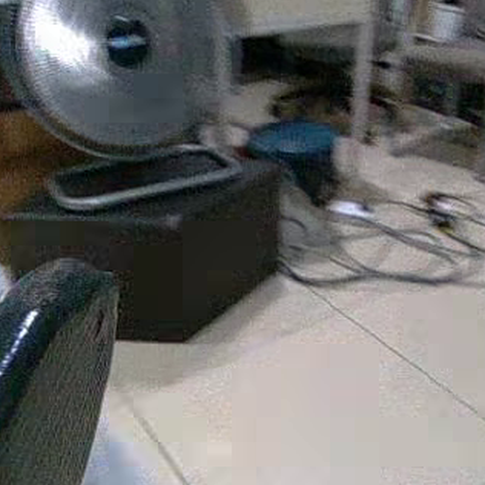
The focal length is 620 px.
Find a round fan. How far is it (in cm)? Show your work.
Pixel: (112, 39)
Opposite edges: (10, 83), (226, 35)
Size in pixels = √((226 − 10)² + (83 − 35)²) = 221 px
Real size ≈ 40.7 cm
Depth = focal length × real size / size in pixels = 620 × 40.7 / 221 = 114.2 cm
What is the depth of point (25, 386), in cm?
6.7
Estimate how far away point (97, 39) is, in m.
1.130
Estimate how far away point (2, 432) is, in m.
0.062
